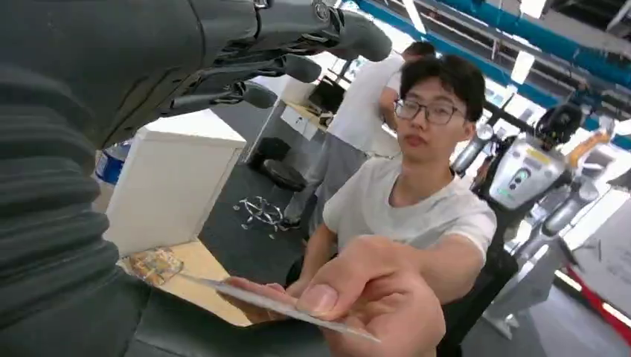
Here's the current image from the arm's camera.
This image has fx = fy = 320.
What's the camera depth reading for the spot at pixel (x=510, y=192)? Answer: It's 5.7 feet away.
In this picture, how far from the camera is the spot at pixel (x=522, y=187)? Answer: 5.7 feet, roughly.
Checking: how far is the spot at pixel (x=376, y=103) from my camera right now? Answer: Roughly 6.3 feet.
